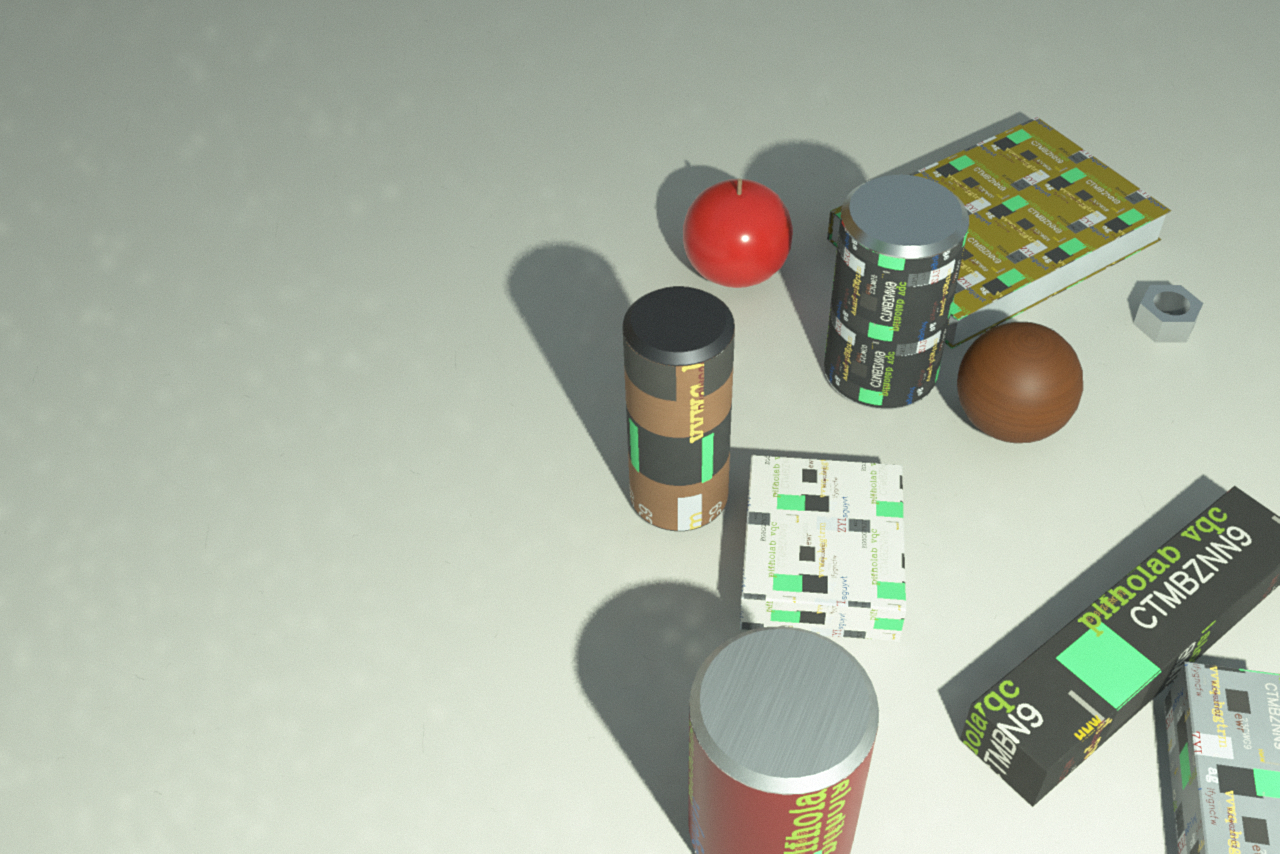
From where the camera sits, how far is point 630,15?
3.470ft

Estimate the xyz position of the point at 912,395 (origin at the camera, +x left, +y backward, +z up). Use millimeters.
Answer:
(-154, -767, 18)

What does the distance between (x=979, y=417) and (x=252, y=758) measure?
1.344 ft

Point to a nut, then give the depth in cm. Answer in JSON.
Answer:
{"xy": [1170, 304], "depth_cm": 81.9}

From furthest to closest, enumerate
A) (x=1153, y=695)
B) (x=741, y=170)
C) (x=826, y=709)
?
(x=741, y=170)
(x=1153, y=695)
(x=826, y=709)

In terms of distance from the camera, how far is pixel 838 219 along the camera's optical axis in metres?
0.86

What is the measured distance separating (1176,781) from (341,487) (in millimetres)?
446

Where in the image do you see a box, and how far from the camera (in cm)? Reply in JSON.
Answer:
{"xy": [1126, 647], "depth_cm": 62.9}

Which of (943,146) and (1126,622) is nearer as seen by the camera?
(1126,622)

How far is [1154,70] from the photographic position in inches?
39.09

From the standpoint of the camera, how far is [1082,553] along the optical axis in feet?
2.32

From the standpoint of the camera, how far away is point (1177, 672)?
649 millimetres

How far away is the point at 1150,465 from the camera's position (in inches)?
29.35

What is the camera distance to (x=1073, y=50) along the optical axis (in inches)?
39.85

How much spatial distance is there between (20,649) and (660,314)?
1.192ft

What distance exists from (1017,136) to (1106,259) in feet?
0.37

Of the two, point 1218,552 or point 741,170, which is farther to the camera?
point 741,170

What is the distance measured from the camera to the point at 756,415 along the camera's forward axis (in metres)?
0.78

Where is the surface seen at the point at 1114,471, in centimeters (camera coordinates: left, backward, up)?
(-25.9, -74.3, -2.4)
